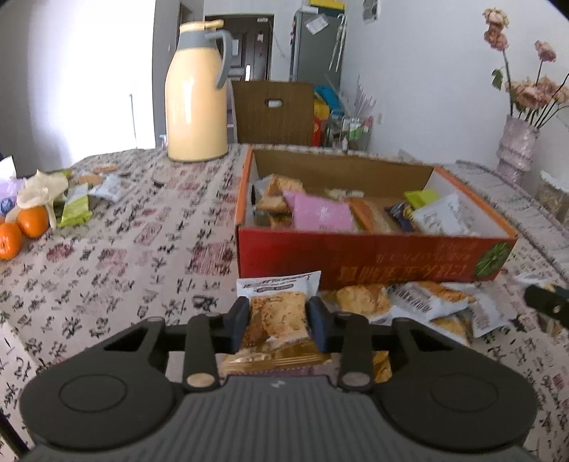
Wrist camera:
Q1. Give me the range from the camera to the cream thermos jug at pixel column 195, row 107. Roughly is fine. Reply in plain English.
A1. I'd estimate 48 cm.

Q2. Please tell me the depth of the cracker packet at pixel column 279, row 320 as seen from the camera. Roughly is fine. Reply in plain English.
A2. That's 13 cm.

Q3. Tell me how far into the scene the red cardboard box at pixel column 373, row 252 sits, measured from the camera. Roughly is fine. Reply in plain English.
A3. 22 cm.

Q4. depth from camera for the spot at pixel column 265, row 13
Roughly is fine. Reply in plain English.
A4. I'd estimate 335 cm.

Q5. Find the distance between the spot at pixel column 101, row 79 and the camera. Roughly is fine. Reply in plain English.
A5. The camera is 194 cm from the spot at pixel column 101, row 79.

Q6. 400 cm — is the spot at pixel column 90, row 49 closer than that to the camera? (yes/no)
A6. yes

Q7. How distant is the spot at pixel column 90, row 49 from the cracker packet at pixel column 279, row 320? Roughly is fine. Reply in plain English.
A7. Approximately 325 cm.

